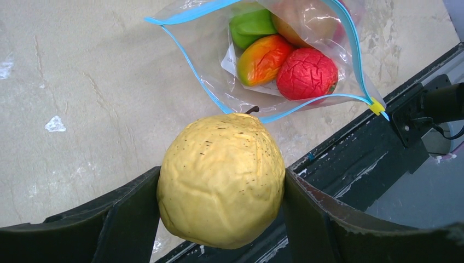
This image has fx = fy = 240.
How far does the camera sit from the yellow fruit seen at (219, 193)?
11 cm

How wide does the hand have to open to take the yellow fruit seen at (219, 193)?
6 cm

